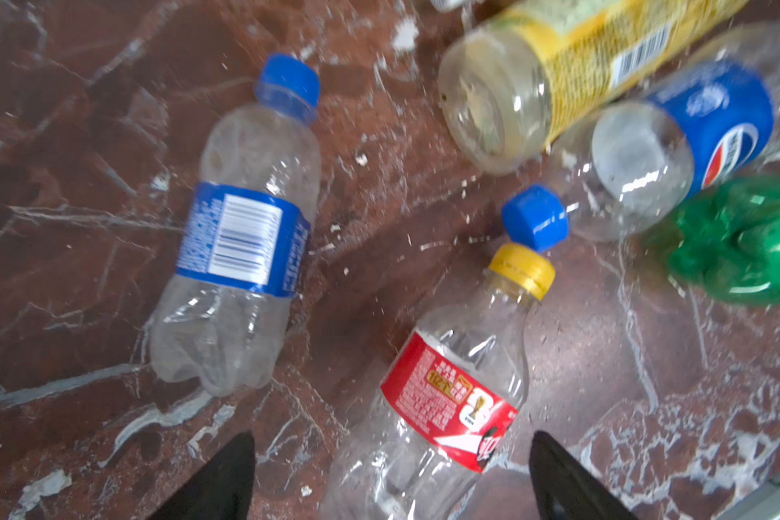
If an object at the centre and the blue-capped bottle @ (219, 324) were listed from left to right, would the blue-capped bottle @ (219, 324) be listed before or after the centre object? before
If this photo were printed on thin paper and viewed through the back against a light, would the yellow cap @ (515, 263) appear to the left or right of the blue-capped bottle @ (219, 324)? left
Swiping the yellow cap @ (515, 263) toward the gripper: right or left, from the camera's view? left
